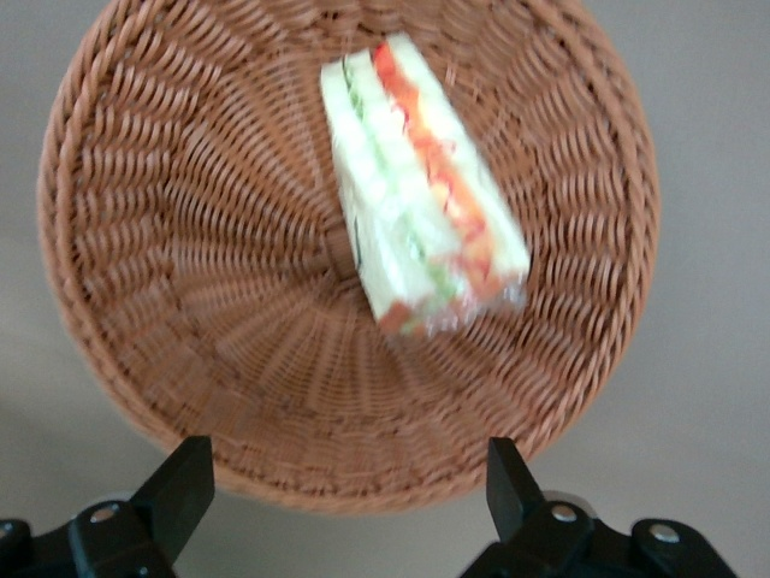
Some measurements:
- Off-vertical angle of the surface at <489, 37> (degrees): 32°
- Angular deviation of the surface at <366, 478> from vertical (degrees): 32°
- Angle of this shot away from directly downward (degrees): 15°
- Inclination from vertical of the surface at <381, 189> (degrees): 42°
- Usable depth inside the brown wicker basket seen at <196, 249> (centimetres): 4.6 centimeters
